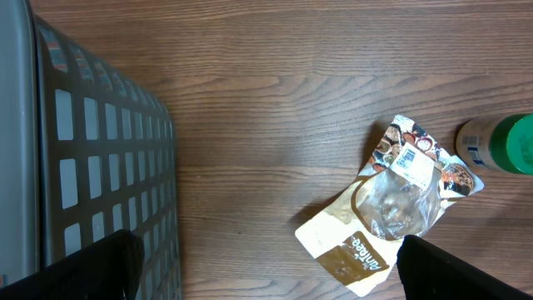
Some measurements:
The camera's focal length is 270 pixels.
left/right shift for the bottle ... 9.8 inches to the right
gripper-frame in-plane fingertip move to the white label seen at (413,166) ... 6.8 inches to the right; 3.3 inches down
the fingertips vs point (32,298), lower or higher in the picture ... higher
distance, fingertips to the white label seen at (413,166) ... 11.2 inches
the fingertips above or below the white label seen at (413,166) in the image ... below
